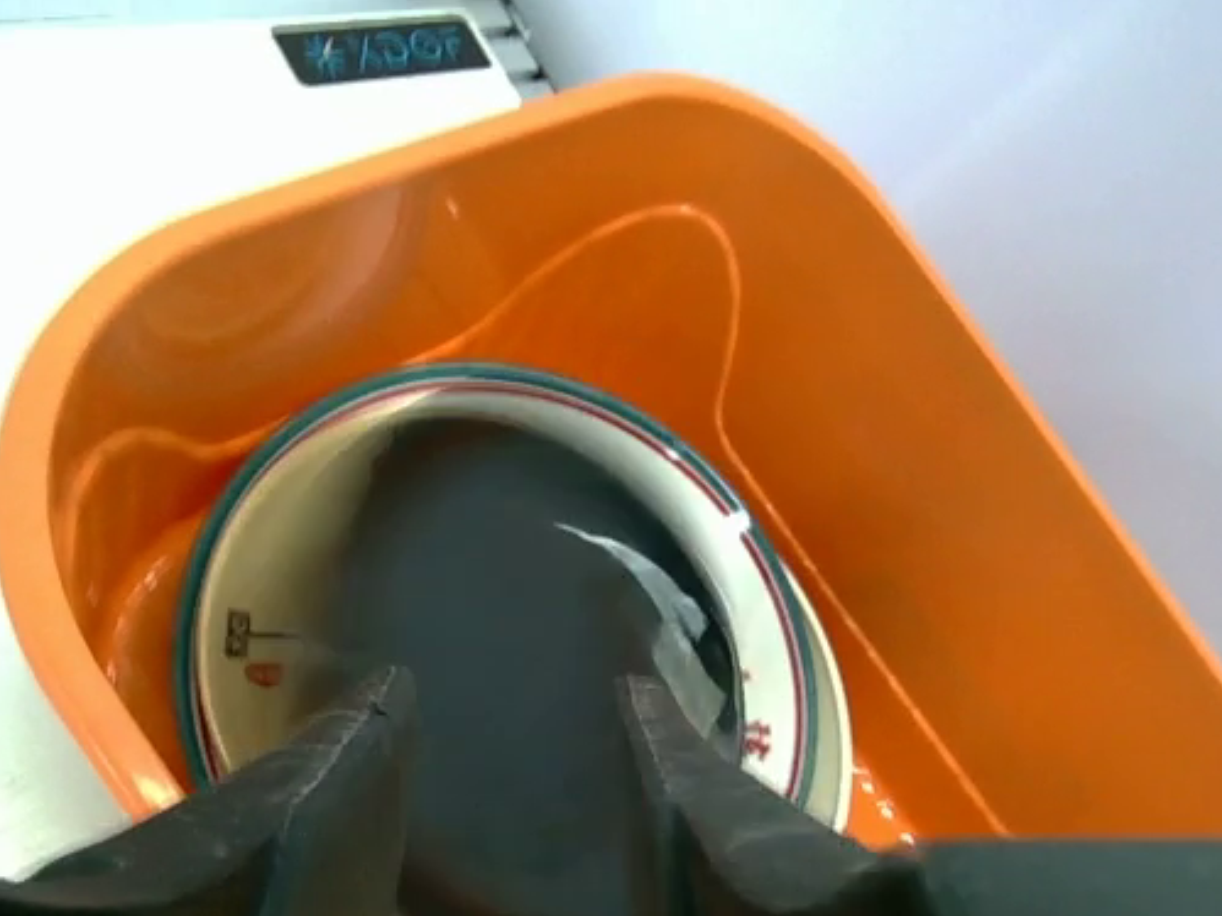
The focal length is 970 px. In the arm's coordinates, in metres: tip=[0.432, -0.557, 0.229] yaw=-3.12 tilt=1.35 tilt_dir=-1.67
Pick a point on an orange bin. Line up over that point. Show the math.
Orange bin: at (647, 236)
Where the gripper would land: (250, 866)
Gap right in the picture ≈ 0.080 m
Gap up in the picture ≈ 0.191 m
Picture right, in the arm's axes = (cos(yaw), sin(yaw)) = (cos(-3.12), sin(-3.12)) = (-1.000, -0.022)
Picture up, in the arm's axes = (-sin(yaw), cos(yaw)) = (0.022, -1.000)
Move = gap right × picture right + gap up × picture up = 0.080 × (-1.000, -0.022) + 0.191 × (0.022, -1.000) = (-0.076, -0.193) m
Goal = tip + move = (0.432, -0.557) + (-0.076, -0.193) = (0.356, -0.750) m
Length of the move = √((-0.076)² + (-0.193)²) = 0.207 m
Already lined up (within 0.02 m)? 0.207 ≥ 0.02, so no
